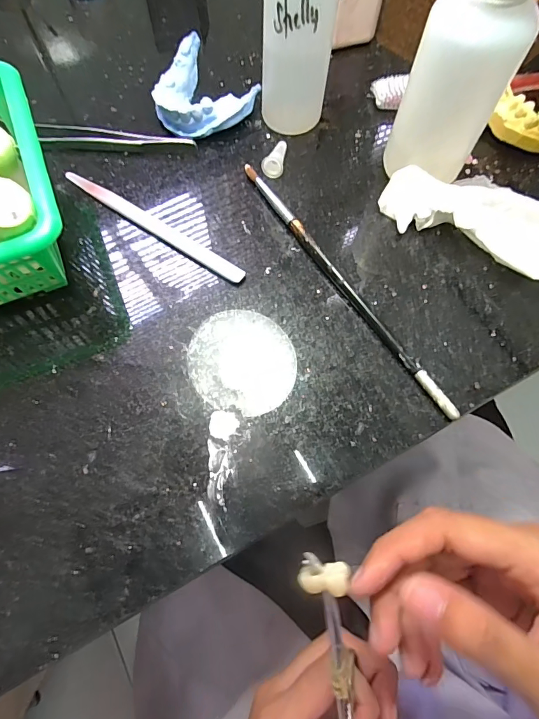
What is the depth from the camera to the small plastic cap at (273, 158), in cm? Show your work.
Edges: (279, 141), (273, 179)
Actual size parallel to the image plane ≈ 2.4 cm
Size in pixels = √((279 − 273)² + (179 − 141)²) = 38 px
Focal length ≈ 400 px
Distance = focal length × actual size / size in pixels = 400 × 2.4 / 38 = 25.3 cm
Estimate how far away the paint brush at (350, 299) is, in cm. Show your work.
Edges: (244, 168), (455, 419)
Actual size parallel to the image plane ≈ 18.4 cm
Size in pixels = √((455 − 244)² + (419 − 168)²) = 328 px
Distance = focal length × actual size / size in pixels = 400 × 18.4 / 328 = 22.4 cm
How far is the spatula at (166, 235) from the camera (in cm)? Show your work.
Edges: (66, 173), (242, 280)
Actual size parallel to the image plane ≈ 12.5 cm
Size in pixels = √((242 − 66)² + (280 − 173)²) = 206 px
Distance = focal length × actual size / size in pixels = 400 × 12.5 / 206 = 24.3 cm
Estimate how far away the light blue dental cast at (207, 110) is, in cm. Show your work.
Edges: (176, 52), (251, 113)
Actual size parallel to the image plane ≈ 6.5 cm
Size in pixels = √((251 − 176)² + (113 − 52)²) = 97 px
Distance = focal length × actual size / size in pixels = 400 × 6.5 / 97 = 26.8 cm
